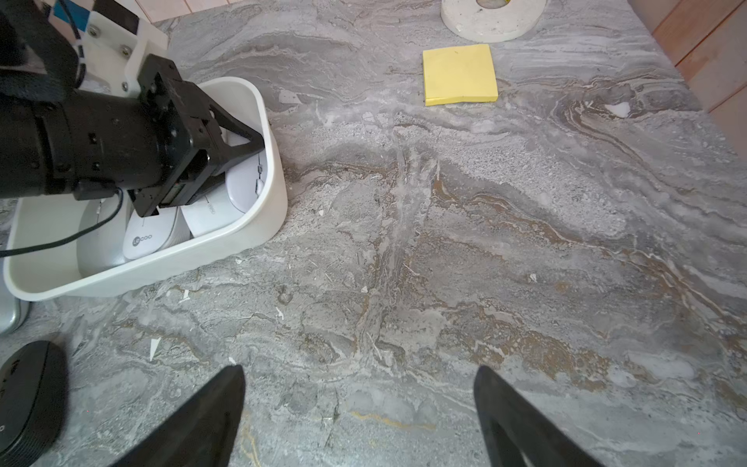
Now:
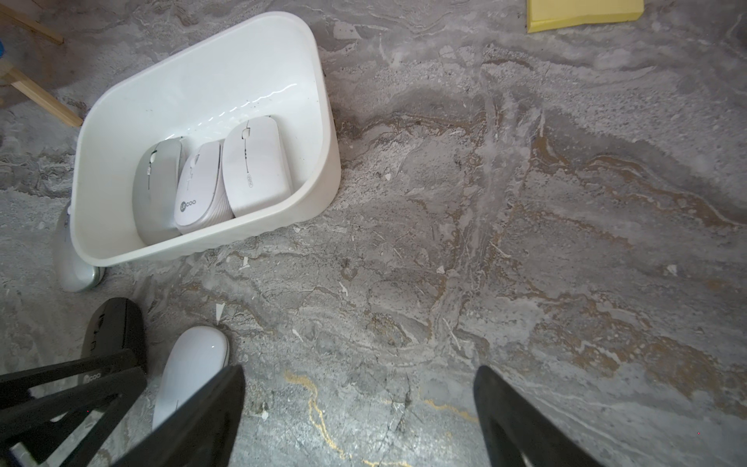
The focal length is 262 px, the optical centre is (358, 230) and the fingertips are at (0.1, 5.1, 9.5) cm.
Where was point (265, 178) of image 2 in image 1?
[221, 209]
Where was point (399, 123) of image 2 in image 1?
[331, 169]
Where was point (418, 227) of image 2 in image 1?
[346, 254]
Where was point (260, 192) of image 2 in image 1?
[216, 221]
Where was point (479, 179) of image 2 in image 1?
[394, 213]
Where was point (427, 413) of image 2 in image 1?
[354, 424]
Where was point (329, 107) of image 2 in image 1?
[274, 149]
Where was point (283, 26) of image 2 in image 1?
[236, 87]
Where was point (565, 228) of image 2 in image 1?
[458, 249]
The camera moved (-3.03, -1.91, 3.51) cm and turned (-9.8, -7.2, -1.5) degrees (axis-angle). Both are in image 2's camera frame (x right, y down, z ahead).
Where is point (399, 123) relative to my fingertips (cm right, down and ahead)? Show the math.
In image 1: (331, 169)
Lens distortion: small
Without the rotation = (331, 169) rotated by (9.8, 7.2, 1.5) degrees = (366, 119)
Shift in x = 366 - 399 = -33 px
Pixels from centre = 366 - 358 = 8 px
Depth = (focal length * move right - pixels from centre * move ahead) / shift = (262 * (-3.03) - 8 * 3.51) / (-33) = (-793.86 - 28.08) / (-33) = -821.94 / (-33) = 24.9 cm
Right of the camera ≈ 3.9 cm
Down from the camera ≈ -9.5 cm
Offset = (right, down, depth) - fingertips = (3.9, -9.5, 24.9) - (0.1, 5.1, 9.5) = (3.8, -14.6, 15.4) cm
Between the fingers? no
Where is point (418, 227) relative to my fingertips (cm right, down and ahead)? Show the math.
In image 1: (346, 254)
Lens distortion: small
Without the rotation = (346, 254) rotated by (9.8, 7.2, 1.5) degrees = (379, 209)
Shift in x = 379 - 418 = -39 px
Pixels from centre = 379 - 358 = 21 px
Depth = (focal length * move right - pixels from centre * move ahead) / shift = (262 * (-3.03) - 21 * 3.51) / (-39) = (-793.86 - 73.71) / (-39) = -867.57 / (-39) = 22.2 cm
Right of the camera = (x - centre x) * depth / focal length = (418 - 358) * 22.2 / 262 = 5.1 cm
Down from the camera = (y - centre y) * depth / focal length = (227 - 230) * 22.2 / 262 = -0.3 cm
Offset = (right, down, depth) - fingertips = (5.1, -0.3, 22.2) - (0.1, 5.1, 9.5) = (5.0, -5.4, 12.7) cm
Between the fingers? no
